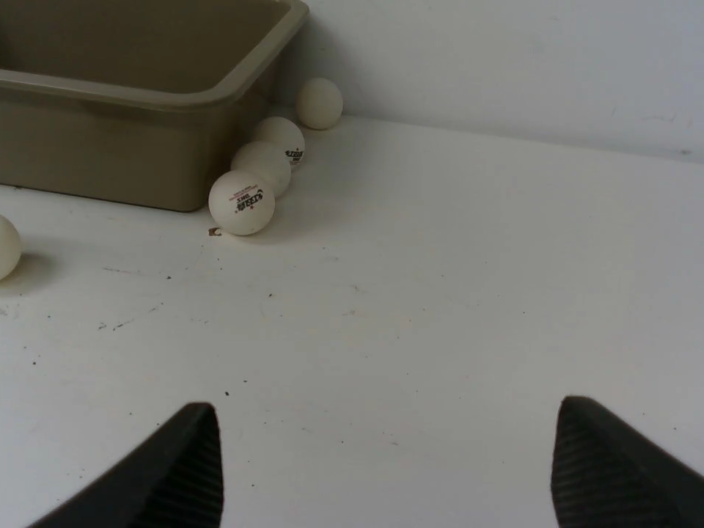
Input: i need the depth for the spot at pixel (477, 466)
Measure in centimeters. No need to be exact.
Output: around 29 cm
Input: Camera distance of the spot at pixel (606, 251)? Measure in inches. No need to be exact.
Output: around 17 in
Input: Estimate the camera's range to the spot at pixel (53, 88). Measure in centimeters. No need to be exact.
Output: around 36 cm
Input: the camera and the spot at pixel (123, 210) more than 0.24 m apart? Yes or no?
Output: yes
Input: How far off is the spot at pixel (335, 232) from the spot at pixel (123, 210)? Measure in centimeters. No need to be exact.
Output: around 14 cm
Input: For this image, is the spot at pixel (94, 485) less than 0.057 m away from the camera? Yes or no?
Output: no
